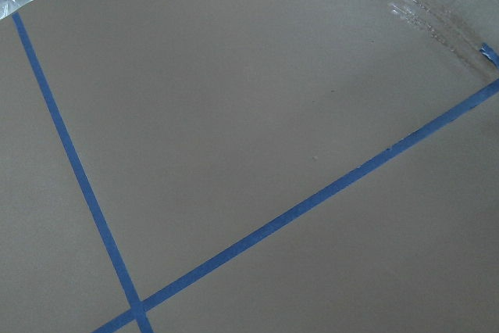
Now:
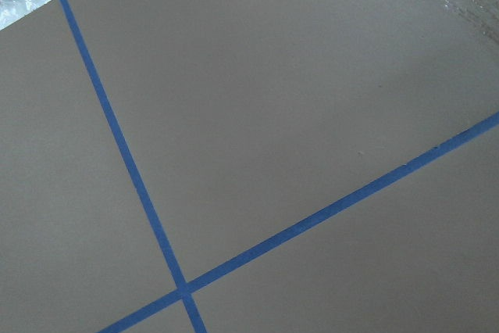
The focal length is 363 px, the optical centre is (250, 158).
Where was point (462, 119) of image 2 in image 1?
[413, 120]
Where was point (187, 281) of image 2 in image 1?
[141, 300]
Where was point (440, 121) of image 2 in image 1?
[392, 123]
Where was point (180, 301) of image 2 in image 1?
[134, 321]
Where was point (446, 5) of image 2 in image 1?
[394, 10]
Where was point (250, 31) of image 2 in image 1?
[203, 41]
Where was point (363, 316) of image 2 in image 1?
[322, 326]
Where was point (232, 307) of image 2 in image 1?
[188, 324]
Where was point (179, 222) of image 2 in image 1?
[133, 237]
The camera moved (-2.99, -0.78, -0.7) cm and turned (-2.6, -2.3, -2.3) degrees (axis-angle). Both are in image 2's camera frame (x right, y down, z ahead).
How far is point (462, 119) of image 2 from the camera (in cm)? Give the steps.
In image 1: (413, 120)
Lens distortion: small
Without the rotation = (413, 120) rotated by (2.6, 2.3, 2.3) degrees = (434, 109)
Shift in x = 434 - 462 = -28 px
Pixels from centre = 434 - 250 = 184 px
Depth = (focal length × move right - pixels from centre × move ahead) / shift = (363 × (-2.99) - 184 × (-0.7)) / (-28) = (-1085.37 - (-128.8)) / (-28) = -956.57 / (-28) = 34.2 cm
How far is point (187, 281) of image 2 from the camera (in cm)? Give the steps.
In image 1: (141, 300)
Lens distortion: small
Without the rotation = (141, 300) rotated by (2.6, 2.3, 2.3) degrees = (153, 276)
Shift in x = 153 - 187 = -34 px
Pixels from centre = 153 - 250 = -97 px
Depth = (focal length × move right - pixels from centre × move ahead) / shift = (363 × (-2.99) - (-97) × (-0.7)) / (-34) = (-1085.37 - 67.9) / (-34) = -1153.27 / (-34) = 33.9 cm
